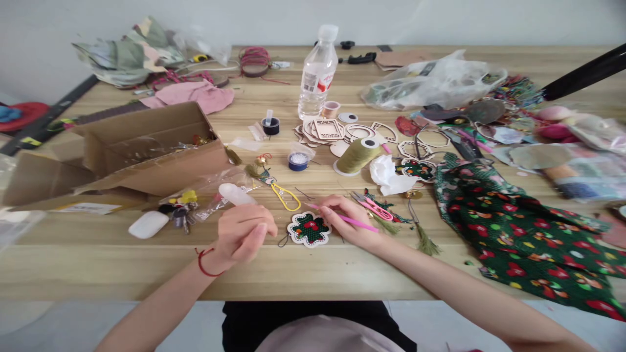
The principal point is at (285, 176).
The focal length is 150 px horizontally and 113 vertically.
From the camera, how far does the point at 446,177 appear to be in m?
0.340

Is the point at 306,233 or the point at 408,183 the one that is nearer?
the point at 306,233

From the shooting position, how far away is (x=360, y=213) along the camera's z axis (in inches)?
8.98

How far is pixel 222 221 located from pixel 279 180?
0.187m

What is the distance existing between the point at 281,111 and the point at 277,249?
484 mm

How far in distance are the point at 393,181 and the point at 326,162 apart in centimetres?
15.0

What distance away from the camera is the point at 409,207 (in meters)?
0.310

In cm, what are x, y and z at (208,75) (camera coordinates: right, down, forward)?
(-25.5, -44.6, 50.7)

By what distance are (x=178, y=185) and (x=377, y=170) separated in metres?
0.391

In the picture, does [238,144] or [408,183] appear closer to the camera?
[408,183]

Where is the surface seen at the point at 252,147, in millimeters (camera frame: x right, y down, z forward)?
(-83, -100, 393)

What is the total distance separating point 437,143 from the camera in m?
0.403

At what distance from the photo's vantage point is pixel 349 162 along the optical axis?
1.004ft

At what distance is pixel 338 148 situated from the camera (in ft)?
1.253

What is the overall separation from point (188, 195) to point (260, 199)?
0.149 metres

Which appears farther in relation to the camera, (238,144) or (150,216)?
(238,144)

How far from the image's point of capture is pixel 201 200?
314mm

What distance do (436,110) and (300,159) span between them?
0.487 meters

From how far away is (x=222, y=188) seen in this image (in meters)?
0.208

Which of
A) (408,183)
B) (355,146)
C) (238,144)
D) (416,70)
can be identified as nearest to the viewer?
(355,146)

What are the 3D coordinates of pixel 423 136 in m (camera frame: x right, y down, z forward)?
(0.374, -0.146, 0.413)

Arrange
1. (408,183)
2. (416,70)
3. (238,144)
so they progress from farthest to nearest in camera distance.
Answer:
(416,70) > (238,144) > (408,183)

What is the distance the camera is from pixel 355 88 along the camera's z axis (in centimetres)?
52.9
